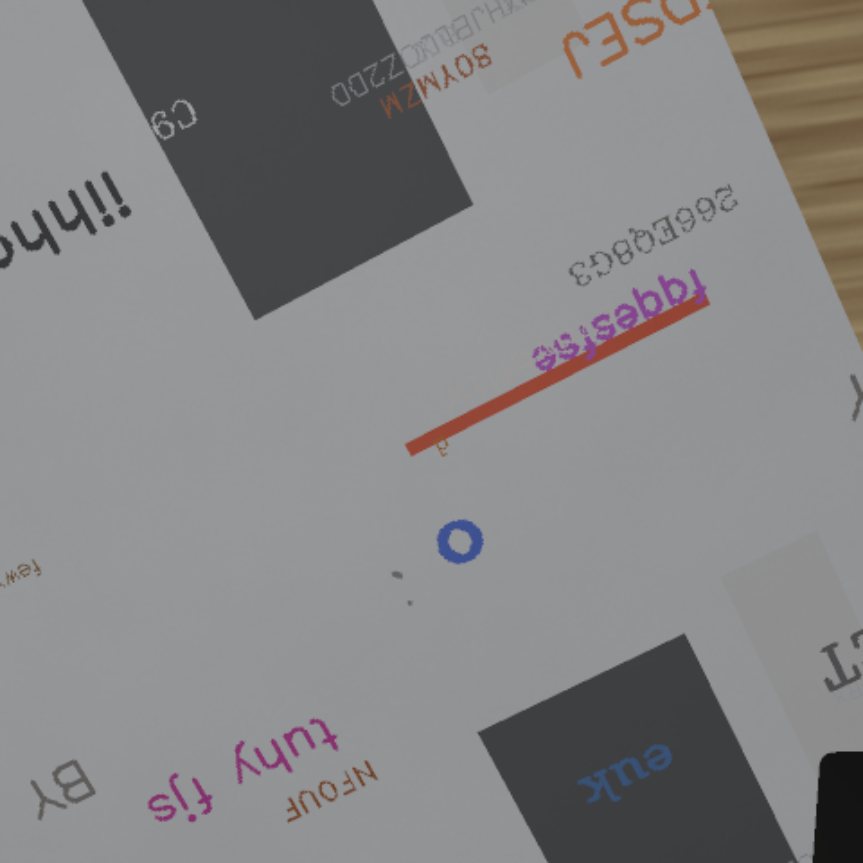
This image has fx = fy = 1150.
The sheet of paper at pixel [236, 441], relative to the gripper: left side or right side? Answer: From what I can see, left.
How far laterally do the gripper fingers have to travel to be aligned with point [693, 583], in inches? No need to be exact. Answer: For point [693, 583]: 2 in right.
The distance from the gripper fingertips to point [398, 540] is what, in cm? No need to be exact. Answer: Distance is 5 cm.
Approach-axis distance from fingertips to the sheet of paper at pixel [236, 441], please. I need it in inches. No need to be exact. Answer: The sheet of paper at pixel [236, 441]: 2 in.
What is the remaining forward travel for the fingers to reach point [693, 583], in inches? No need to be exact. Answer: Point [693, 583] is 2 in ahead.
